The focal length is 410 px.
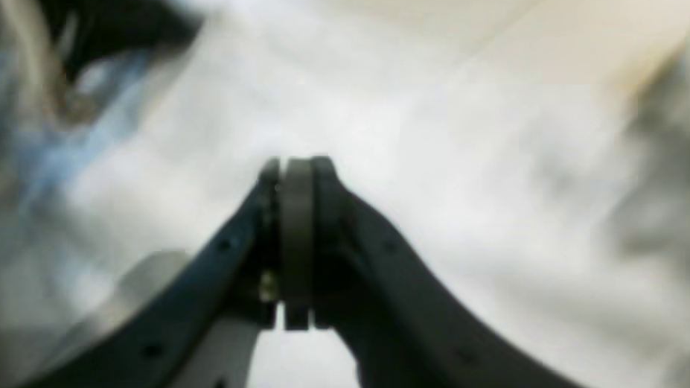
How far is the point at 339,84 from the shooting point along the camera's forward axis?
10.80 inches

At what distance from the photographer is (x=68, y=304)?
0.780 ft

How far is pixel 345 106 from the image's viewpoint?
0.876 ft

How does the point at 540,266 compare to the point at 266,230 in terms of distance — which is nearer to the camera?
the point at 266,230

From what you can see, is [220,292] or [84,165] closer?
[220,292]

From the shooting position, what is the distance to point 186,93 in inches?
11.44

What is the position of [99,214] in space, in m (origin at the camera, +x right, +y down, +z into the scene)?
(-0.167, 0.014, 0.261)

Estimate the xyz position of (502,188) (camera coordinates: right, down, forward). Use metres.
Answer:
(0.085, -0.003, 0.234)

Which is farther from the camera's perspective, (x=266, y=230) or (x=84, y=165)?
(x=84, y=165)

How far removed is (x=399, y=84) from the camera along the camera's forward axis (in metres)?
0.269

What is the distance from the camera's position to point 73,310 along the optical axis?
236 mm

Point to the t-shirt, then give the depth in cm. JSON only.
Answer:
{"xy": [497, 201], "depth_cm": 23.1}

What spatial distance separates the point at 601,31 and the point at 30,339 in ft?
1.308

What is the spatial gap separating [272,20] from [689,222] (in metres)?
0.278

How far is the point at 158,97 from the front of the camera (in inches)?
11.52

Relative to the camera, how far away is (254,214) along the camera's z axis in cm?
9.2

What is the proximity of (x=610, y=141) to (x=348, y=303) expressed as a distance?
0.214 metres

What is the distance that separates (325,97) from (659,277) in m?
0.203
